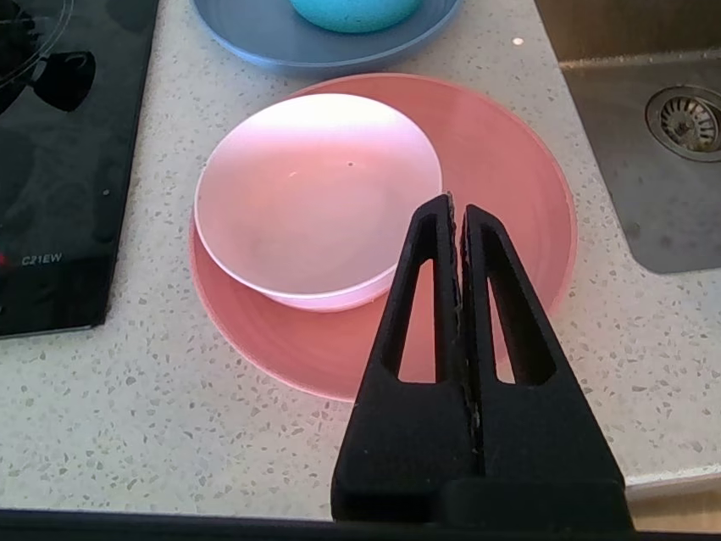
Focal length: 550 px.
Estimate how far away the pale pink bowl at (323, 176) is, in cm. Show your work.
Real size ≈ 12.1 cm
Edge pixels: (261, 292), (366, 98)
Size in the image = √((366 - 261)² + (292 - 98)²) = 221 px
Depth = focal length × real size / size in the image = 550 × 12.1 / 221 = 30.1 cm
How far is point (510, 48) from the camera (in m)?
0.405
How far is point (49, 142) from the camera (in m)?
0.362
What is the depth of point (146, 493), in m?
0.262
